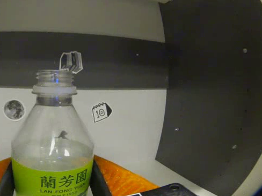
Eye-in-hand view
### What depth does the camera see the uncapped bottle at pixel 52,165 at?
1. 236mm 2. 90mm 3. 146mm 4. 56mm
2

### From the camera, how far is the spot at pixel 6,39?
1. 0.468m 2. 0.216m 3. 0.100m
2

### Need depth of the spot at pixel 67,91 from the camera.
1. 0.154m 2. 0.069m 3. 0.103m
3

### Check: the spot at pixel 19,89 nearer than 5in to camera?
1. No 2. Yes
1

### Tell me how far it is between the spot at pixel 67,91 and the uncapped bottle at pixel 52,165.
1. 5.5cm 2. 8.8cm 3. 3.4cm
1

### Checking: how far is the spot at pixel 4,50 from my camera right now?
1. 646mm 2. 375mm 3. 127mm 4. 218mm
4

